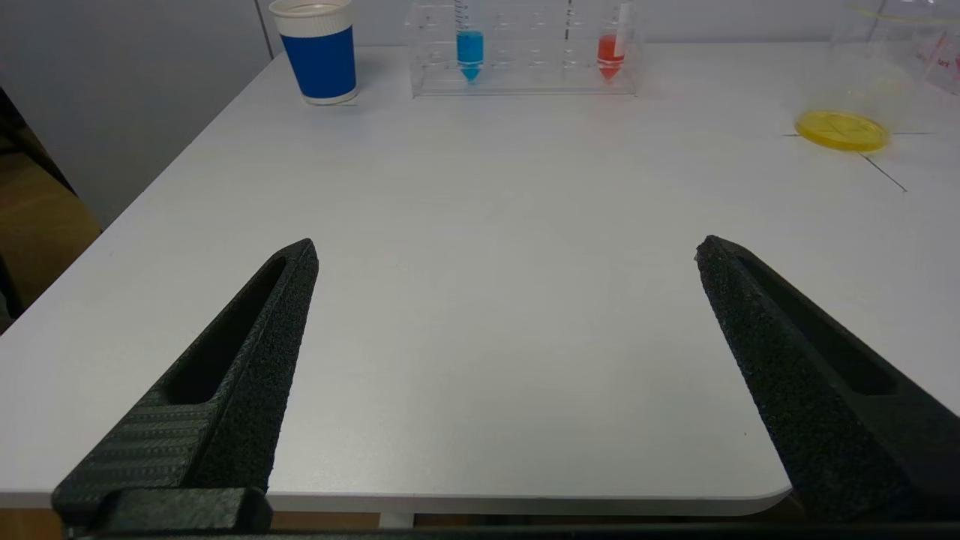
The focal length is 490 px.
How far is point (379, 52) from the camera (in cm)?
63.0
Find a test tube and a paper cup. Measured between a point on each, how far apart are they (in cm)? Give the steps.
Test tube: at (468, 34), depth ≈ 49.2 cm
Paper cup: at (331, 76), depth ≈ 48.5 cm
Offset across the image ≈ 14.4 cm
Depth offset = 49.2 - 48.5 = 0.7 cm
Straight-line distance = √(offset across the image² + depth offset²) = √(14.4² + 0.7²) = 14.4 cm
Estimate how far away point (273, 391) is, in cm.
9.1
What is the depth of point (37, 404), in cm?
24.3
